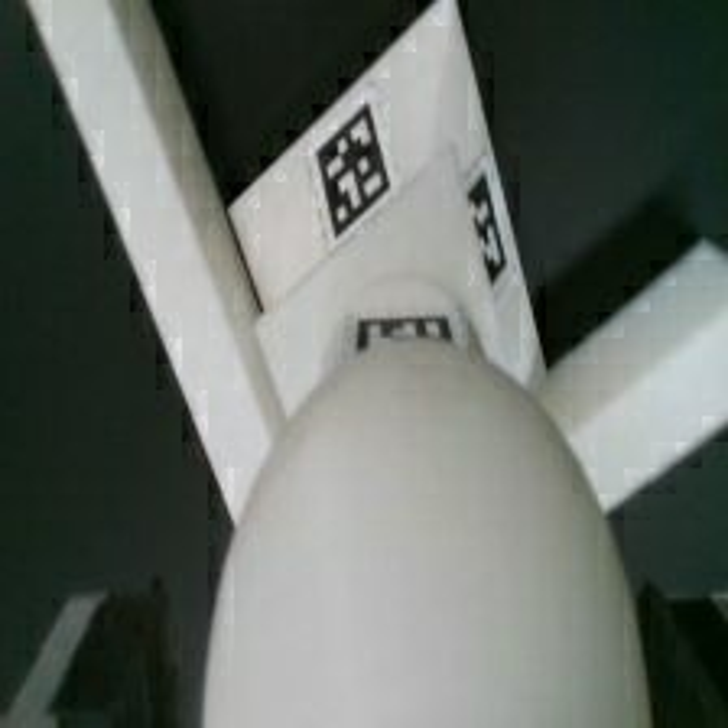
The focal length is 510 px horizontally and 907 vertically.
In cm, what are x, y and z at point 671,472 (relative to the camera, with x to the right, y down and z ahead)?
(12.1, 2.6, 20.6)

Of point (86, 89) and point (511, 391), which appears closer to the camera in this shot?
point (511, 391)

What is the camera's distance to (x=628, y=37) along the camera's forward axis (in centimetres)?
17.5

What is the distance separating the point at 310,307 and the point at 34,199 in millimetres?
125

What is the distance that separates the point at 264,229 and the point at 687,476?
0.174 meters

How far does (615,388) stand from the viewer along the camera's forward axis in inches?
6.74

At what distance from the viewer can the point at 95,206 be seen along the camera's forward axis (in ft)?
0.615

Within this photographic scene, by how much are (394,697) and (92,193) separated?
0.180 metres

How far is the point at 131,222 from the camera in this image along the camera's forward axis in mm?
157

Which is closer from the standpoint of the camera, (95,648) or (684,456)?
(95,648)

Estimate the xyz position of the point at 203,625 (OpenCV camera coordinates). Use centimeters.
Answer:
(-7.2, 6.5, 22.2)

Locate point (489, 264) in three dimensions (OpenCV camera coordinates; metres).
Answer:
(0.041, -0.018, 0.175)

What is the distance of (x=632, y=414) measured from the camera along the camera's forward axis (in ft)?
0.550

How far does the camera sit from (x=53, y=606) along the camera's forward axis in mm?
221

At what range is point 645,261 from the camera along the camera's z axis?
18.9 cm

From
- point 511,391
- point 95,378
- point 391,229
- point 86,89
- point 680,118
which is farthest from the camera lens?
point 95,378

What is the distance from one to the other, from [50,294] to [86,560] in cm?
6.5

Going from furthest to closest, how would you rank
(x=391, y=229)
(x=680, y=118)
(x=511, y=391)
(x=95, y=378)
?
1. (x=95, y=378)
2. (x=680, y=118)
3. (x=391, y=229)
4. (x=511, y=391)

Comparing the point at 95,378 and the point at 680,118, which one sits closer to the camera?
the point at 680,118

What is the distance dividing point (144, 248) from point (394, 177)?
7.9 centimetres

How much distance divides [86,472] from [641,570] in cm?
22.9

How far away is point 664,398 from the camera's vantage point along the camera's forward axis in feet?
0.545

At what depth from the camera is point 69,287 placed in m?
0.193
